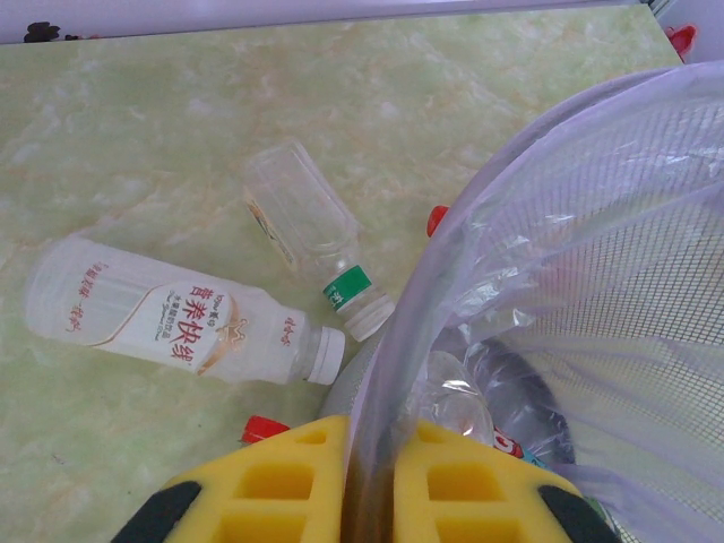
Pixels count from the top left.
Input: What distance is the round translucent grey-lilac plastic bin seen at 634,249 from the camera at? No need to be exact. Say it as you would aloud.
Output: nineteen centimetres
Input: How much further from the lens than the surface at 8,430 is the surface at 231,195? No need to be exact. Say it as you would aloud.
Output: nine centimetres
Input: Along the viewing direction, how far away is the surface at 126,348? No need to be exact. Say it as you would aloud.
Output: twenty-eight centimetres
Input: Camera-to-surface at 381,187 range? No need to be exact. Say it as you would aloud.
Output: forty-two centimetres
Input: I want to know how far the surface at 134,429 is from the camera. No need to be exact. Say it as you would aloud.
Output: thirty-one centimetres
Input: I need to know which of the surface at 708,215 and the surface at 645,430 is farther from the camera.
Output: the surface at 645,430
